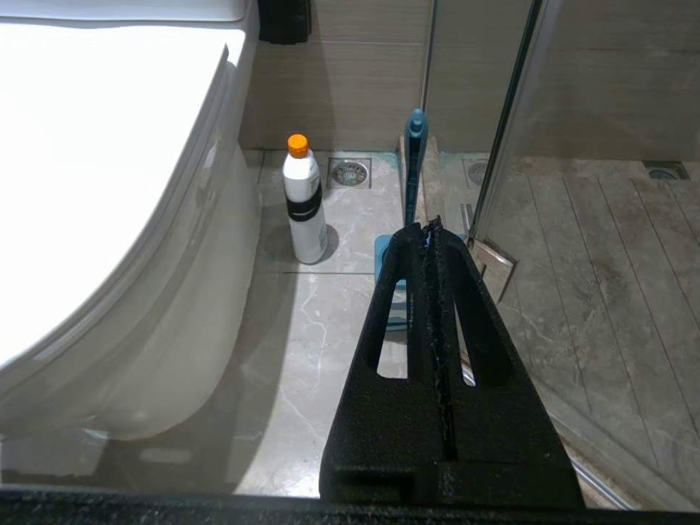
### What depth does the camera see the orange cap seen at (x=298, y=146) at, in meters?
0.708

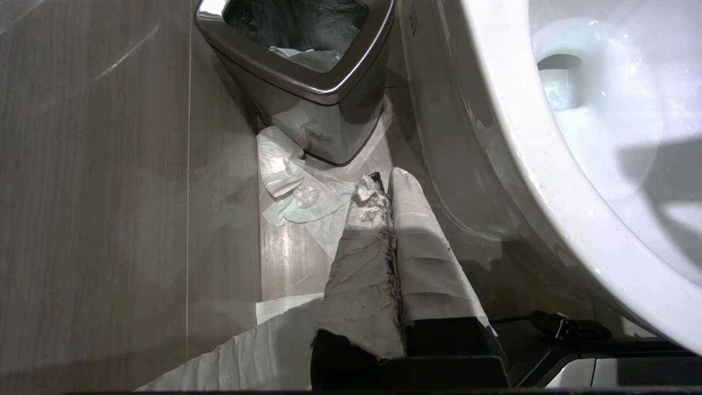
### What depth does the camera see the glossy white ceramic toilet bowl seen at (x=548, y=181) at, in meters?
0.284

